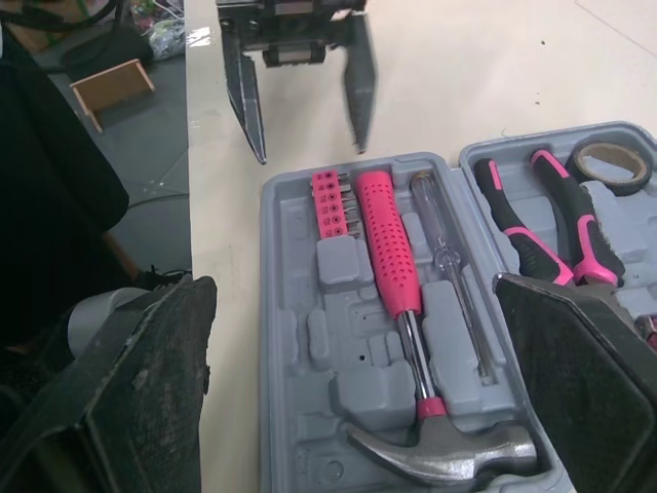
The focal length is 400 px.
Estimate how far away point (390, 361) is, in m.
0.191
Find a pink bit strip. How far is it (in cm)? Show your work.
Position in the image: (329, 200)
Opposite edges: (314, 207), (342, 202)
Apparent size = sqrt((342 - 314)**2 + (207 - 202)**2) = 28 px
Real size ~ 1.7 cm
Distance = focal length * real size / apparent size = 400 * 1.7 / 28 = 24.3 cm
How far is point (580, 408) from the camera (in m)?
0.067
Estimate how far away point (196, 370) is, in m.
0.084
